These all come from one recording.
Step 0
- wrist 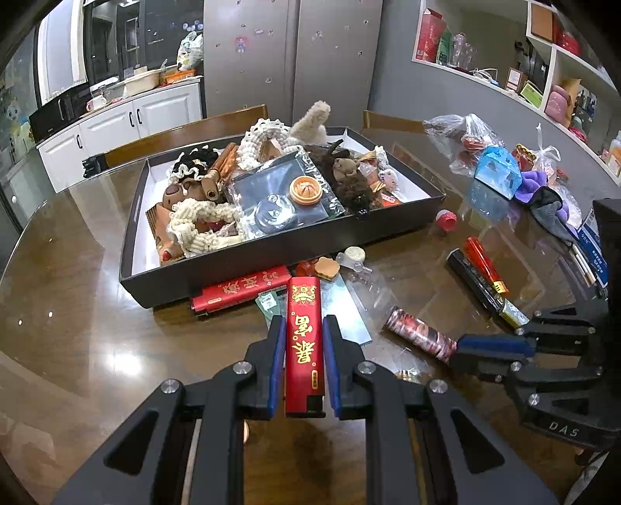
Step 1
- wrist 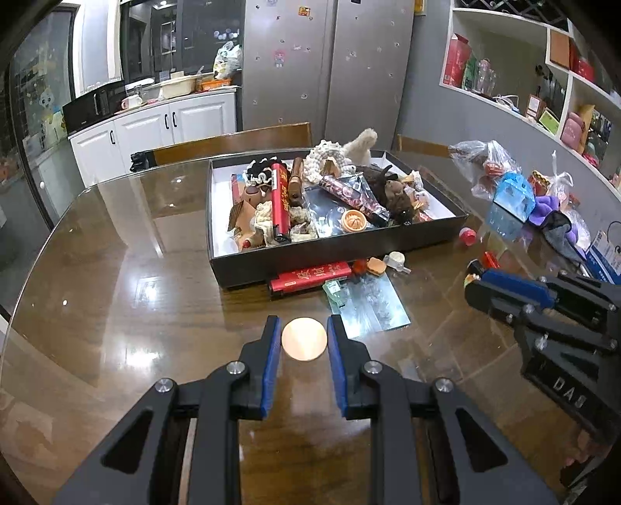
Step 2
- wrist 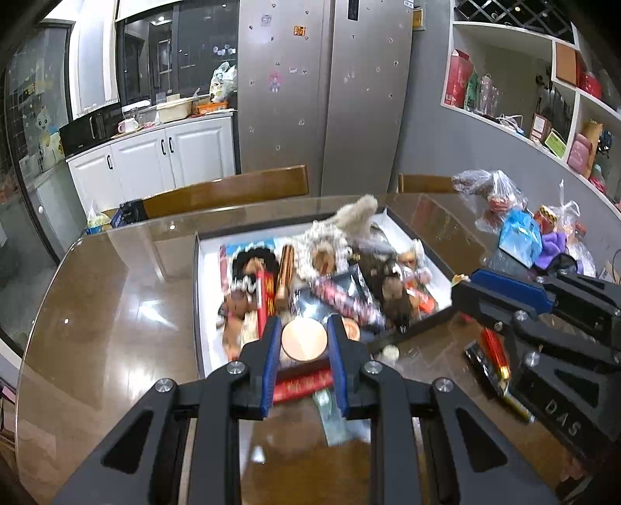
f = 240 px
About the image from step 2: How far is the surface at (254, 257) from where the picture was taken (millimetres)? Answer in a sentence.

It's about 250 mm away.

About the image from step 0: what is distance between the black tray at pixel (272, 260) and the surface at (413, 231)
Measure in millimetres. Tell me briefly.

~167 mm

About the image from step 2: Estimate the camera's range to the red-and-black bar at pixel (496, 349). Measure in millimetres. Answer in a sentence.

I'd say 217 mm.

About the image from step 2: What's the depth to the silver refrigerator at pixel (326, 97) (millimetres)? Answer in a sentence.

Its depth is about 974 mm.

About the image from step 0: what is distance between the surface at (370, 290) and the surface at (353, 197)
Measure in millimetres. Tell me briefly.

Close to 78 mm.

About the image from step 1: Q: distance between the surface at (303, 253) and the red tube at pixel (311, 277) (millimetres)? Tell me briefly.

Best guess: 23 mm.

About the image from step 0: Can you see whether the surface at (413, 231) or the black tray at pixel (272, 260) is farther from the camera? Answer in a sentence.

It would be the surface at (413, 231).

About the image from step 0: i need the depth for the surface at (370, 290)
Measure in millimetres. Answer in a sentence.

The camera is 193 mm from the surface at (370, 290).

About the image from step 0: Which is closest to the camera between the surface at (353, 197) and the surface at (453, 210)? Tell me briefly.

The surface at (353, 197).

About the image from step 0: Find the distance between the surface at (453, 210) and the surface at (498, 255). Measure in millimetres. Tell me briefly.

About 94 mm apart.

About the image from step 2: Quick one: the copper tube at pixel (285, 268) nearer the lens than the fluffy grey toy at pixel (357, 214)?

yes

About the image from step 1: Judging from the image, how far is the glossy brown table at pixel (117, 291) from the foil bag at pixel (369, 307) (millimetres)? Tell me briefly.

Around 263 mm.

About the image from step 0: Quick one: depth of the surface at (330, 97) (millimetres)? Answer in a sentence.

I'd estimate 1066 mm.

